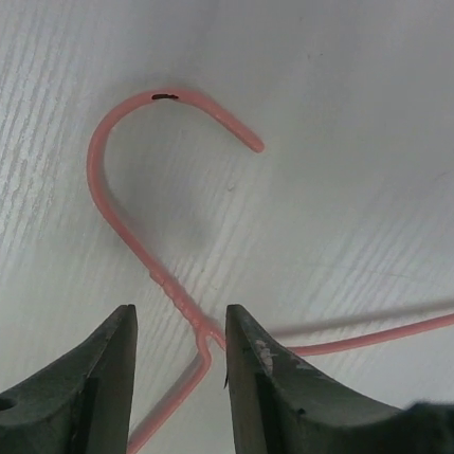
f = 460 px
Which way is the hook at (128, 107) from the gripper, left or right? Left
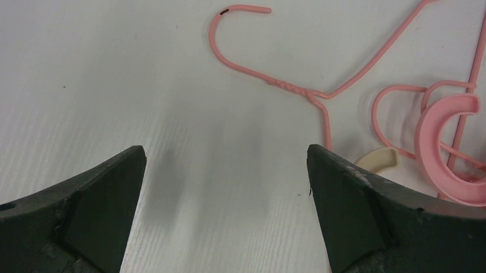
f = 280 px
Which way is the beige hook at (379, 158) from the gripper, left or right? Right
